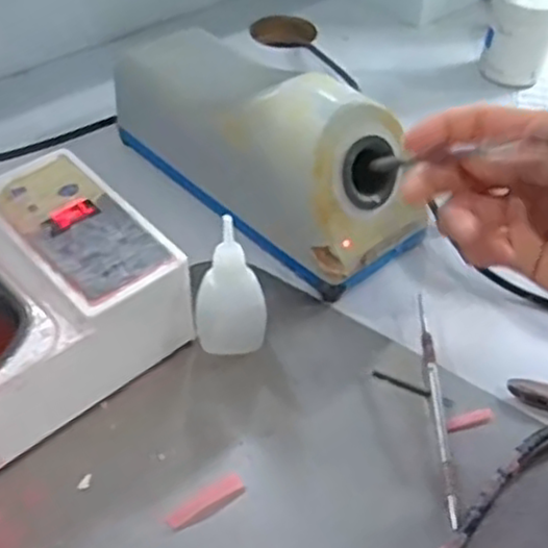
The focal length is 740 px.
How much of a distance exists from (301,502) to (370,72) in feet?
1.341

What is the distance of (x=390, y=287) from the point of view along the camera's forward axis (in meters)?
0.440

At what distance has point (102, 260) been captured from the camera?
352 mm

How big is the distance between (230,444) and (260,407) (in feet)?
0.089

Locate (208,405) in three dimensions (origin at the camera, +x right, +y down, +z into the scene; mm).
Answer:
(-33, 66, 370)

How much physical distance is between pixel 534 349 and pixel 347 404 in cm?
11.5

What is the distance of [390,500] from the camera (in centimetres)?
33.3

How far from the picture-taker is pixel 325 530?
320mm

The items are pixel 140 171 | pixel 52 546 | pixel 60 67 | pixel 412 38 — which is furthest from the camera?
pixel 412 38

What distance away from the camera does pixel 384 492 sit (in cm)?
33.6

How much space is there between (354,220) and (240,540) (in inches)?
7.10

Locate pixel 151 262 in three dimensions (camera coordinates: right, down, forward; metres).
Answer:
(-0.059, -0.006, 0.354)

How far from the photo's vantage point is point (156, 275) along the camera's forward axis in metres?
0.352

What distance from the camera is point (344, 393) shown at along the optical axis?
0.379 meters

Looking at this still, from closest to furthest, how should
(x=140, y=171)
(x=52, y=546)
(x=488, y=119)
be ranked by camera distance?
(x=52, y=546) < (x=488, y=119) < (x=140, y=171)

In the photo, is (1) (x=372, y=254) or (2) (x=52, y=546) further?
(1) (x=372, y=254)

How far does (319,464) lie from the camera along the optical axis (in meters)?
0.347

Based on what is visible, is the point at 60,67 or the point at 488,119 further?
the point at 60,67

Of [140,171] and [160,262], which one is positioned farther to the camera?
[140,171]

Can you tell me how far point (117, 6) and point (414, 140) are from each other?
469 millimetres

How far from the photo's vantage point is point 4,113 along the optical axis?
0.537 meters

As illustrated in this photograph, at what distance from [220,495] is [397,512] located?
3.13 inches

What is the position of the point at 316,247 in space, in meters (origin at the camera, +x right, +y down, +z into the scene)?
(0.023, -0.015, 0.409)
